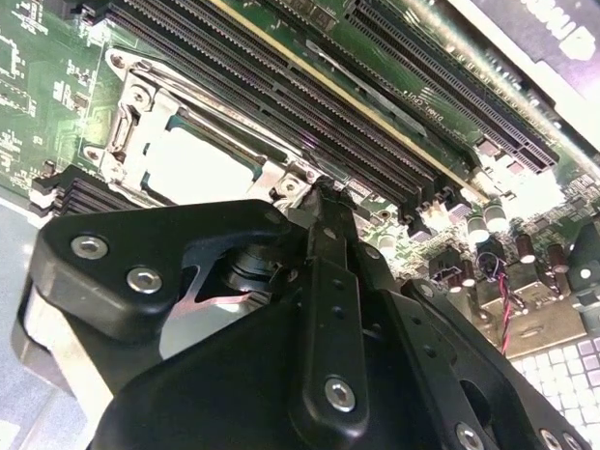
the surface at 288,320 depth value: 8.3cm.
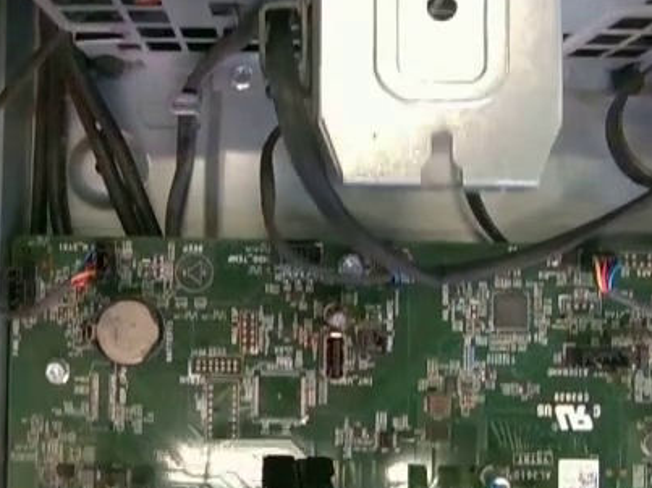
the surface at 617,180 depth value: 23.0cm.
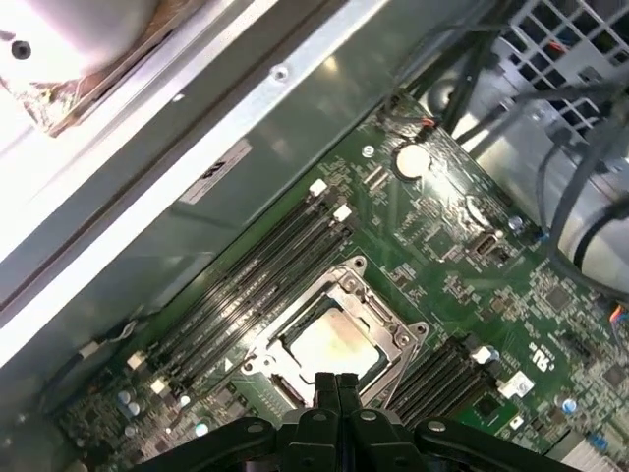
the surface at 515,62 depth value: 24.3cm.
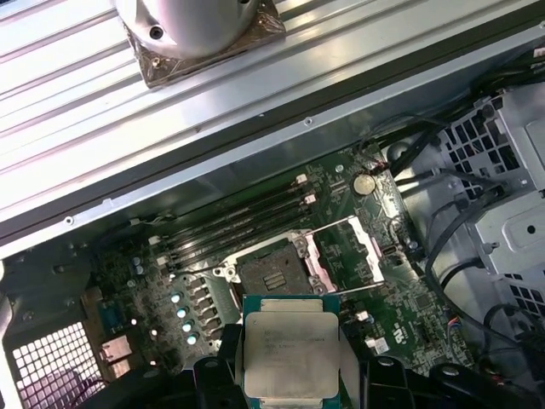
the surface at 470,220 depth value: 24.9cm.
